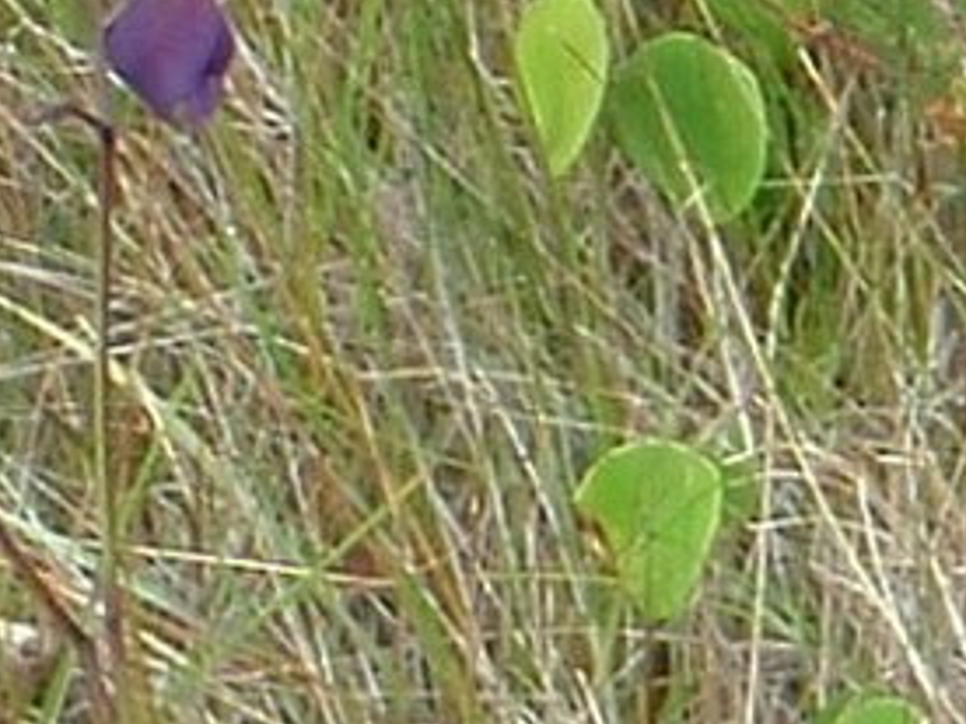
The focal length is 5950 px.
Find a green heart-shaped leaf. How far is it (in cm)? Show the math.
Pixel: (691, 124)
Endpoints: (649, 43), (740, 211)
Size in the image = sqrt((740 - 649)**2 + (211 - 43)**2) = 191 px
True size ~ 5.5 cm
Distance = focal length * true size / size in the image = 5950 * 5.5 / 191 = 171.3 cm
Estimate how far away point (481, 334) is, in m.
1.704
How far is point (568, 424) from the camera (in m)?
1.660
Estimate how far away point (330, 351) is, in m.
1.695
